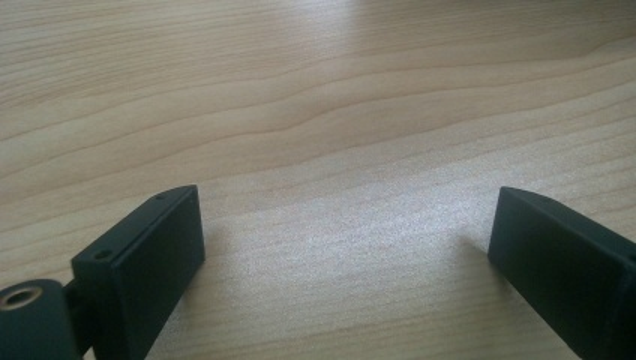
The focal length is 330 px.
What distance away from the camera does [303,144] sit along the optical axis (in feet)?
0.478

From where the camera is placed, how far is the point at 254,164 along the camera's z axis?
142 millimetres

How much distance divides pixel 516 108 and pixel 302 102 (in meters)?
0.102

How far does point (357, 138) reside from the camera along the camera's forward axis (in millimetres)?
147

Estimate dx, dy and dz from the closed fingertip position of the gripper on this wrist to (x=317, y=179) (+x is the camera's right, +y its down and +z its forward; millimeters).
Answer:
(-10, -8, 25)

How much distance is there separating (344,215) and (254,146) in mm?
51

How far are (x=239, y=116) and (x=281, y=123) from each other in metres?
0.020

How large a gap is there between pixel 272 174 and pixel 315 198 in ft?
0.071

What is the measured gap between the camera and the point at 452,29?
0.591 feet

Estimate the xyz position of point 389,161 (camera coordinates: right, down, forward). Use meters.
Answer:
(0.031, -0.008, 0.141)

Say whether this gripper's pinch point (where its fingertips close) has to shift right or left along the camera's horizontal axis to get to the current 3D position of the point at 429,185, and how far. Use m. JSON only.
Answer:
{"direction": "right", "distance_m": 0.037}

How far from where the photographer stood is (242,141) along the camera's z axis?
14.6 cm

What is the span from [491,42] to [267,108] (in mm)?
126

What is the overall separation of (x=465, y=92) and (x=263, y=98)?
0.098m

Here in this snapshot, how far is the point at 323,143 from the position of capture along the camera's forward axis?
5.75 inches

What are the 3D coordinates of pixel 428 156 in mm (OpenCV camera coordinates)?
(48, -10, 142)

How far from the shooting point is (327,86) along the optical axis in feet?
0.527

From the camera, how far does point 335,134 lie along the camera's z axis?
5.83 inches

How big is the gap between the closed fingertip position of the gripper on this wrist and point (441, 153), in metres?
0.057

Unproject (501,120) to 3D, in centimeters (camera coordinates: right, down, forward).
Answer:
(8.5, -2.8, 15.0)

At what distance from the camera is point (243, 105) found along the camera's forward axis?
155 mm
